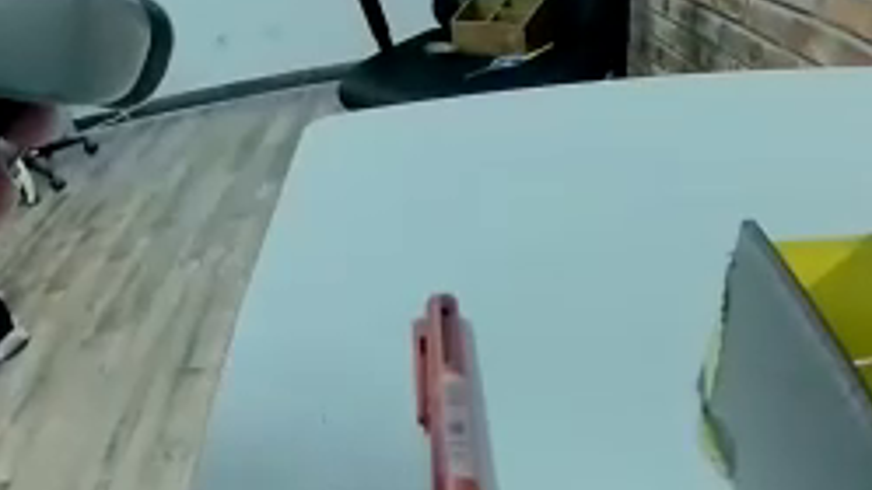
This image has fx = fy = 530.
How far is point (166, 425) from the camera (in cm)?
103.9
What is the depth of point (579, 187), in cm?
22.9
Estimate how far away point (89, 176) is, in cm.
211.7
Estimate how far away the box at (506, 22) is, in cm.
117.7
